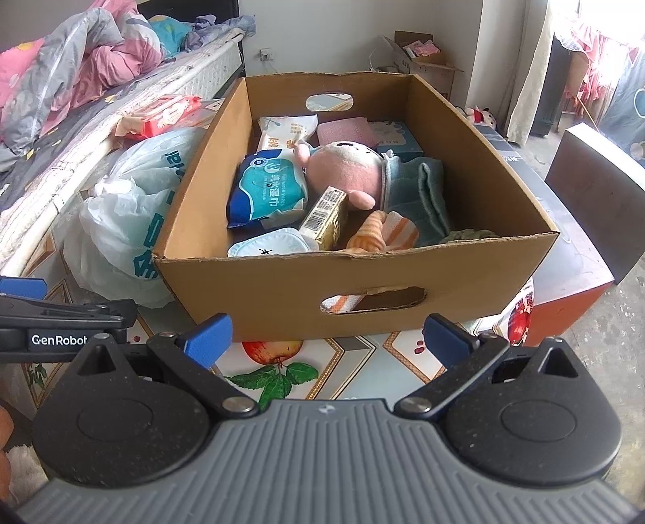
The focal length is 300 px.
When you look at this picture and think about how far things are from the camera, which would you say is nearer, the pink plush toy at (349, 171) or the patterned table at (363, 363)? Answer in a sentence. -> The pink plush toy at (349, 171) and the patterned table at (363, 363) differ in depth, and the closer of them is the patterned table.
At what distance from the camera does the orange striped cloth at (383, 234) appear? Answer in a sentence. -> The orange striped cloth at (383, 234) appears at a camera distance of 28.8 cm.
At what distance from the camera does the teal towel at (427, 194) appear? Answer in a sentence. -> The teal towel at (427, 194) sits 31.0 cm from the camera.
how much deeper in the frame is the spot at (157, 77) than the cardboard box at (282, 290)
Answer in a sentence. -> The range offset of the spot at (157, 77) beyond the cardboard box at (282, 290) is 62.6 cm.
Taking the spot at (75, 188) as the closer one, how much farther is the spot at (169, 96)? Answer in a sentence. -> The depth of the spot at (169, 96) exceeds that of the spot at (75, 188) by 15.2 cm.
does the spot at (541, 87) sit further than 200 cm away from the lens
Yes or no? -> No.
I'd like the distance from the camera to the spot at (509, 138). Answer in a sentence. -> The spot at (509, 138) has a depth from the camera of 150.4 cm.
